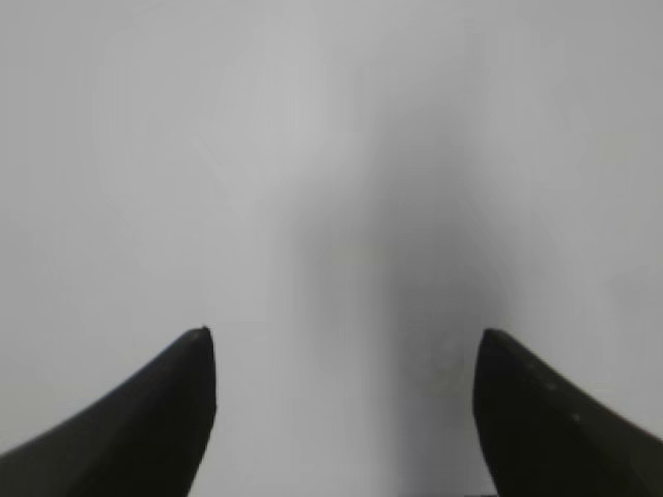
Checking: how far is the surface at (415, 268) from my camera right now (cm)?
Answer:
The depth is 28.9cm.
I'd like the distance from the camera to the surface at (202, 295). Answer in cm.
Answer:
Depth: 30.0cm.
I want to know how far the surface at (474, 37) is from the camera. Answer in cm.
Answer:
About 26.1cm.
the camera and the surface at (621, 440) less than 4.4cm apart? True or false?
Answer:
false
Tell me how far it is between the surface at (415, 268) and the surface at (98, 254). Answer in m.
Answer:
About 0.184m.
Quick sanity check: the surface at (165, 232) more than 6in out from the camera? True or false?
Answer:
true
